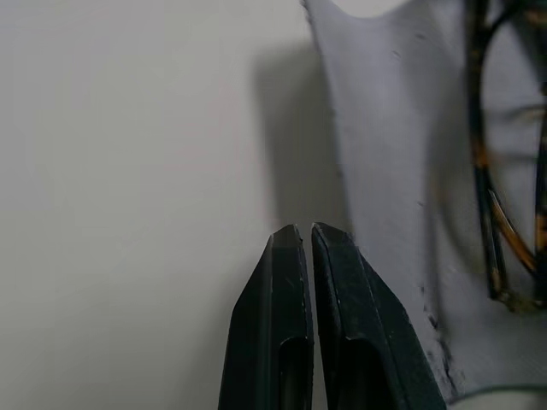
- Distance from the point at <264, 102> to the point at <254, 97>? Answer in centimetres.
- ~0.5 cm
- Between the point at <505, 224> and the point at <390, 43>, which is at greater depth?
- The point at <390, 43>
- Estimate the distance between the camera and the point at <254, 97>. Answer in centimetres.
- ~13.5 cm
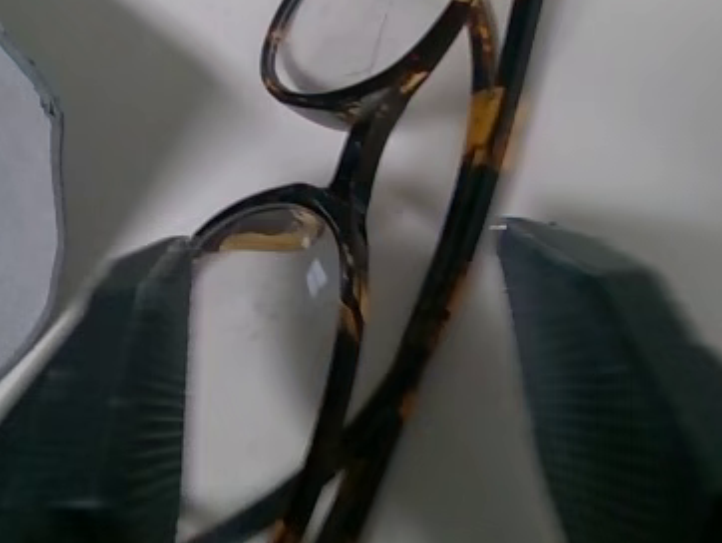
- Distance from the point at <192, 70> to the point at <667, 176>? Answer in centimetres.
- ~8.1 cm
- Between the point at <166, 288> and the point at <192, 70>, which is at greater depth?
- The point at <192, 70>
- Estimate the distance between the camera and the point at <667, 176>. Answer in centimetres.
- ~11.7 cm
